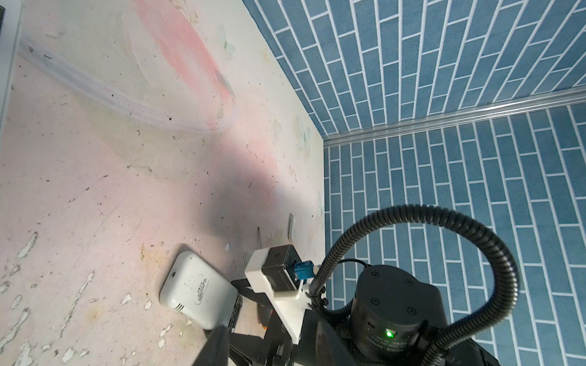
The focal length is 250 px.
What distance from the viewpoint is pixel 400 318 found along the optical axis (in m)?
0.183

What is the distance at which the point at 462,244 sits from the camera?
0.743m

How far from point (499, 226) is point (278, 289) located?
768 millimetres

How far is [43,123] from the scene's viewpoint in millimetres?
155

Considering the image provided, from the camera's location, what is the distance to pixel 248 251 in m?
0.379

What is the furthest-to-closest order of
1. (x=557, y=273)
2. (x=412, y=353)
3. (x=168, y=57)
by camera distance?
(x=557, y=273) > (x=168, y=57) > (x=412, y=353)

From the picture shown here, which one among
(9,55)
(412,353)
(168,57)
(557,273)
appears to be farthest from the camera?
(557,273)

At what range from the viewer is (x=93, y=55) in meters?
0.192

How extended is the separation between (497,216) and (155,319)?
86.1 centimetres

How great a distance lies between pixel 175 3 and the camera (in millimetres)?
286

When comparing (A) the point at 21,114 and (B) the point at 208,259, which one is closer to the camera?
(A) the point at 21,114

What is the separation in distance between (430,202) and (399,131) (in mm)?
244

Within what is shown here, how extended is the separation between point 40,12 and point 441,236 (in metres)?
0.901

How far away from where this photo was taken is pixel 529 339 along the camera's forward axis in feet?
2.108

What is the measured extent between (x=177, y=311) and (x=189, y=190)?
0.121 meters

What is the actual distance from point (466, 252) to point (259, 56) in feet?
2.413

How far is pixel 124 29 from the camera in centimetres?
22.1

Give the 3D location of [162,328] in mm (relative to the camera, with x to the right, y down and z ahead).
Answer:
(-128, 133, 224)

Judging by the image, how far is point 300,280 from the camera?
0.214 m

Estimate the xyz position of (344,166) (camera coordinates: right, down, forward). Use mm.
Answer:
(184, -54, 938)

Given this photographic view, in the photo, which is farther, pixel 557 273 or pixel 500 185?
pixel 500 185

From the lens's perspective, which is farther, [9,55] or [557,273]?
[557,273]

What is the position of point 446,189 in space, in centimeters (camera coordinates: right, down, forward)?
(46.2, 2.1, 79.4)
